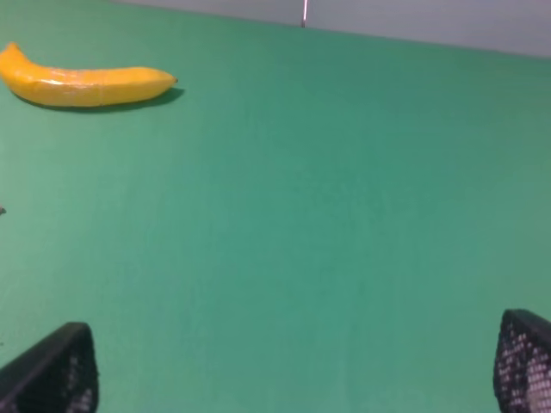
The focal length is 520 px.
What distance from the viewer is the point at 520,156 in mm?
517

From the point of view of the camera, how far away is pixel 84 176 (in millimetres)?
478

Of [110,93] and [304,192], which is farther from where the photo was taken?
[110,93]

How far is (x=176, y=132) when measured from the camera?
1.713 ft

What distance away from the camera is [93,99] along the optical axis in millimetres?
525

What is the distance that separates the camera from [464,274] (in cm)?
42.2

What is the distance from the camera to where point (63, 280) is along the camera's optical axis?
40.7 cm

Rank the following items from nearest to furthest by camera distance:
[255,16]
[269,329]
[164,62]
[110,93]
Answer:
[269,329] < [110,93] < [164,62] < [255,16]

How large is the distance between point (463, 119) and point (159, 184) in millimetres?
322

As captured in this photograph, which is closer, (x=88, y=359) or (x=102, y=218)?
(x=88, y=359)

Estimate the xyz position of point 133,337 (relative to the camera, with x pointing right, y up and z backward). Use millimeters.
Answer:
(-101, -93, -377)

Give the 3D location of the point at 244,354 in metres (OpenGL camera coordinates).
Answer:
(-0.021, -0.103, -0.372)

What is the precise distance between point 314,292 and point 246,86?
271 millimetres

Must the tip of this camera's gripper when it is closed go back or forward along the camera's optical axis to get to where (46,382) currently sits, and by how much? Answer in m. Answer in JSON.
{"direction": "back", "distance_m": 0.031}

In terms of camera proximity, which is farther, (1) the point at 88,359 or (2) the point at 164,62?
(2) the point at 164,62

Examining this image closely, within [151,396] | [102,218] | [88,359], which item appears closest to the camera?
[88,359]

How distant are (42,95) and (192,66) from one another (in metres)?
0.16

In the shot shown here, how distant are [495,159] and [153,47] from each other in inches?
15.74

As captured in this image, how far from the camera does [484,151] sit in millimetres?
519

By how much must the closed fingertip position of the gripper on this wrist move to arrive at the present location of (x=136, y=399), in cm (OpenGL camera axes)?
(-9.6, -9.6, -23.0)

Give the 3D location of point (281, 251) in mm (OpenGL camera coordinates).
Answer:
(7, -35, -431)

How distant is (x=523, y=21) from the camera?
2.028 feet

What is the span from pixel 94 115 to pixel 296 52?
247mm

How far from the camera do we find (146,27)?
0.65 m

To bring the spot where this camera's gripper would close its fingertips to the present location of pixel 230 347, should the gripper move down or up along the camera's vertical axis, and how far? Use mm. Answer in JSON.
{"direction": "down", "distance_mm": 68}

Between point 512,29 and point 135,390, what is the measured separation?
57.6cm

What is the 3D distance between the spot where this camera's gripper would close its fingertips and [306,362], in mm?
262
